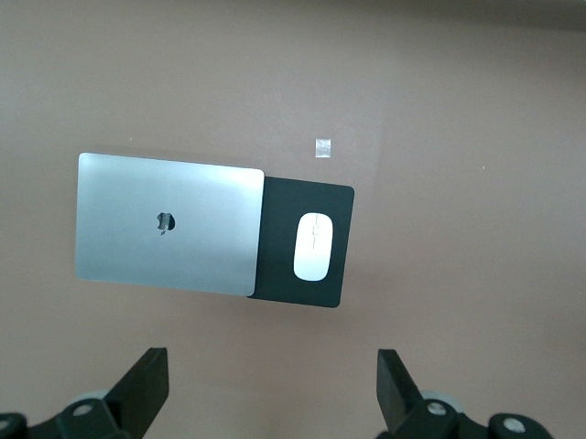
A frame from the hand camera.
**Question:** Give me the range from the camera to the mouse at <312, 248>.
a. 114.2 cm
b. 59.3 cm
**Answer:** b.

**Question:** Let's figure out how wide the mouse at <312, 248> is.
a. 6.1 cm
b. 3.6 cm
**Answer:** a.

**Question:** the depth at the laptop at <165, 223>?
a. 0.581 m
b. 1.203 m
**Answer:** a.

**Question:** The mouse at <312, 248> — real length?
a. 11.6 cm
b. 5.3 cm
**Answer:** a.

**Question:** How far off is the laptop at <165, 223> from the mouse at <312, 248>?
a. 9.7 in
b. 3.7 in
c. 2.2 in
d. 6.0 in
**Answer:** a.

